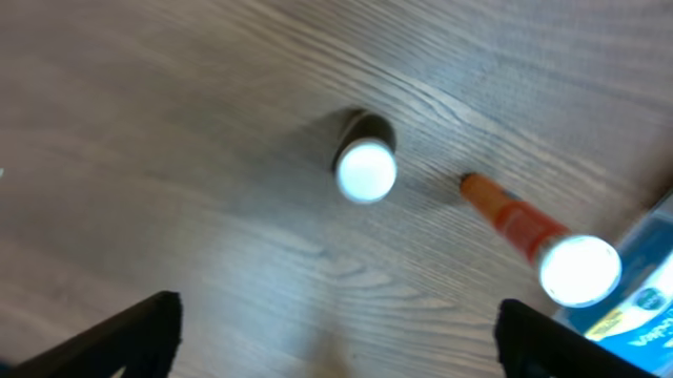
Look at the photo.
### Where along the depth axis is the spot at pixel (x=544, y=230), counting from the camera? Use centimetres. Roughly is fine. Just the number.
17

### the depth at the spot at pixel (x=561, y=61)? Use centimetres. Roughly is fine. Just the number.
26

### Which one is farther, camera-wise: the spot at pixel (x=495, y=141) or the spot at pixel (x=460, y=307)?
spot at pixel (x=460, y=307)

### how far away is the spot at pixel (x=76, y=111) from the camera in this shot
Use centimetres. Roughly is fine. Just the number.
28

### Looking at this photo, what's the depth of the spot at pixel (x=171, y=244)? Use centimetres. Roughly is fine. Just the number.
31

### depth of the spot at pixel (x=337, y=155)
Use centimetres. Roughly is fine. Just the number.
28

